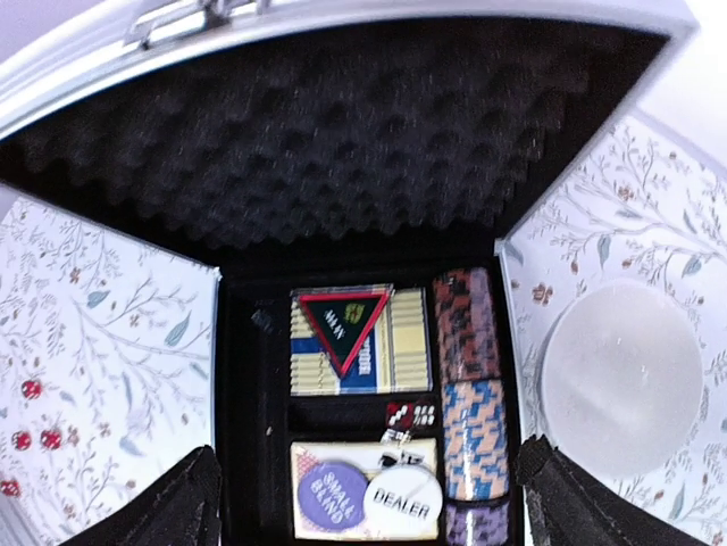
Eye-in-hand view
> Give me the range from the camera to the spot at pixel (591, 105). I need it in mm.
97 mm, roughly.
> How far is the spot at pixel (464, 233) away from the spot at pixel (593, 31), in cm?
That's roughly 17.7 cm.
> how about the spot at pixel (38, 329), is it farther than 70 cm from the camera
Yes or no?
no
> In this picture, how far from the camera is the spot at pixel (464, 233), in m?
About 0.243 m from the camera.
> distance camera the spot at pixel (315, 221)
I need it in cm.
Close to 23.0 cm.
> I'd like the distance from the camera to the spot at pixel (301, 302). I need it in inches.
The spot at pixel (301, 302) sits about 10.1 in away.
